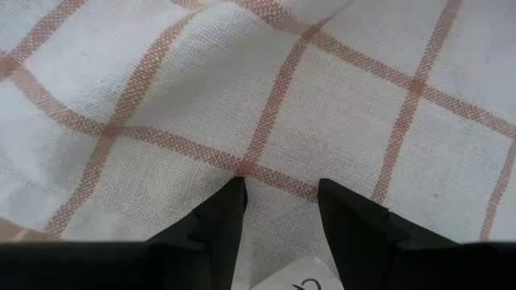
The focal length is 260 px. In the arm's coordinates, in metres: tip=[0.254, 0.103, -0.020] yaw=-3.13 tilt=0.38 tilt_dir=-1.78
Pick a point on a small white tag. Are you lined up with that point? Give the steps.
Small white tag: at (310, 277)
Going straight down, the gripper lands at: (284, 193)
Gap right in the image: about 0.010 m
Gap up in the image: about -0.035 m
Image right, in the arm's axes = (cos(yaw), sin(yaw)) = (cos(-3.13), sin(-3.13)) = (-1.000, -0.012)
Image up, in the arm's axes = (-sin(yaw), cos(yaw)) = (0.012, -1.000)
Move = gap right * image right + gap up * image up = 0.010 * (-1.000, -0.012) + (-0.035) * (0.012, -1.000) = (-0.010, 0.035) m
Target = tip + move = (0.254, 0.103) + (-0.010, 0.035) = (0.244, 0.138) m
Distance to move = sqrt((-0.010)^2 + 0.035^2) = 0.036 m
Lined up (within 0.02 m)? 0.036 >= 0.02, so no
